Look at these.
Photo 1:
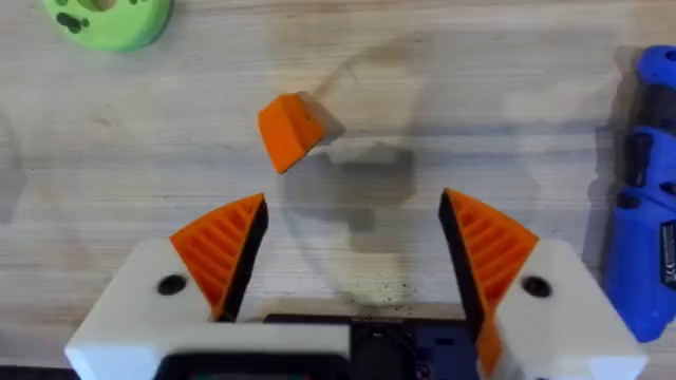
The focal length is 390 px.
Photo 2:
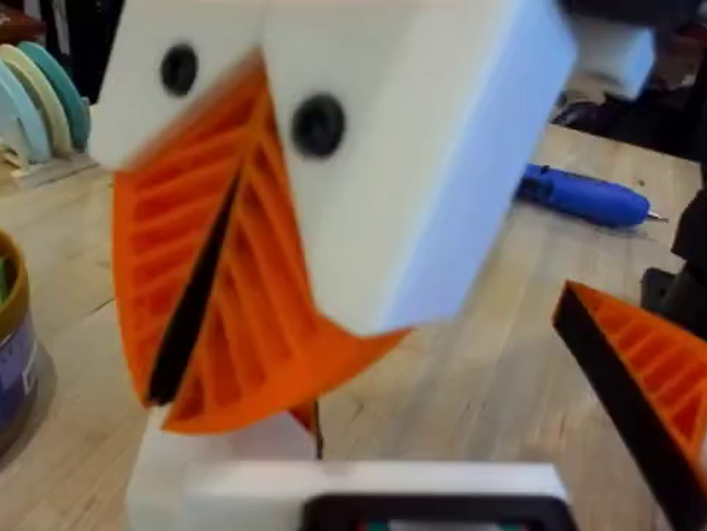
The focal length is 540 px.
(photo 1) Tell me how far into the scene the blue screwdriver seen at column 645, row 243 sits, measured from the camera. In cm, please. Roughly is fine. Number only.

26

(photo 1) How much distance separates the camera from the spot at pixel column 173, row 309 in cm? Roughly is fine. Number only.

11

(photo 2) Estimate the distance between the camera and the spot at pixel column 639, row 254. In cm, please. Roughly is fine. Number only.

60

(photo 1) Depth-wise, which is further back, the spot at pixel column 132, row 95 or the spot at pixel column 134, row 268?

spot at pixel column 132, row 95

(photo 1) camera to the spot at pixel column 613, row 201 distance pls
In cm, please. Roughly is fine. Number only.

29

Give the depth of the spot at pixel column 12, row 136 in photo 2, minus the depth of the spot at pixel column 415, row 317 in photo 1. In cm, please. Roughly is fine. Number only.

18

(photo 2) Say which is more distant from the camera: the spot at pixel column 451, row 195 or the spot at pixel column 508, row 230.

spot at pixel column 508, row 230

